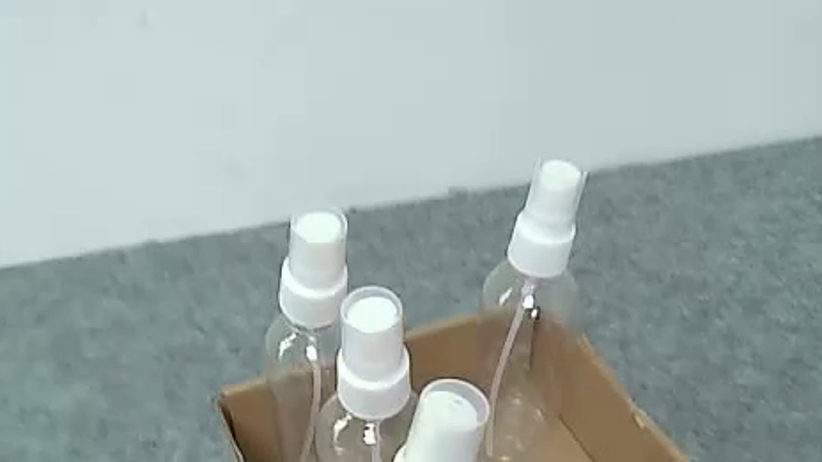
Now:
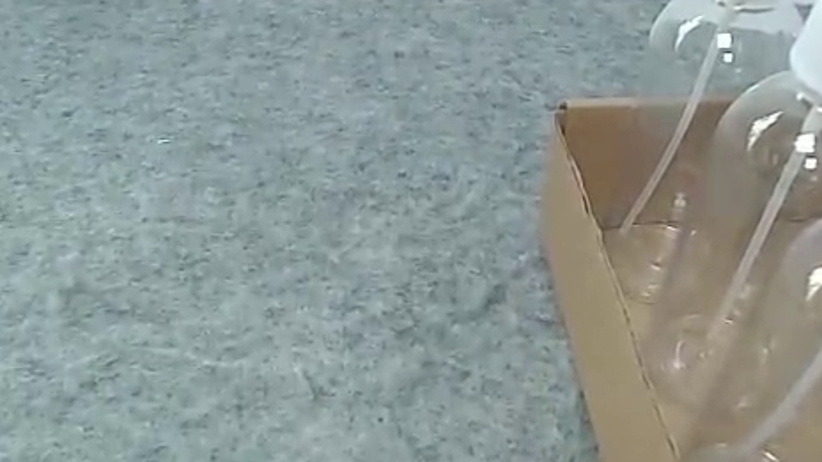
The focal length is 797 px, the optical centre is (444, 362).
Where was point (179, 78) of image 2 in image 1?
out of view
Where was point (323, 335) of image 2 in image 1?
out of view
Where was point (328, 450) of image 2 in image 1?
out of view
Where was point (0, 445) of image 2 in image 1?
out of view
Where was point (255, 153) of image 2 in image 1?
out of view
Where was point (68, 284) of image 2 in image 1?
out of view
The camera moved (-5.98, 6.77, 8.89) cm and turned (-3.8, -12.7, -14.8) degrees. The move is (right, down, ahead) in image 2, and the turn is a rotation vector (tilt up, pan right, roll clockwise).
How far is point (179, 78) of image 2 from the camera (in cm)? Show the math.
In image 1: out of view, so can't triangulate
Estimated depth ~ 39.1 cm
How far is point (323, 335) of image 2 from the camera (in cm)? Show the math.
In image 1: out of view, so can't triangulate
Estimated depth ~ 29.9 cm
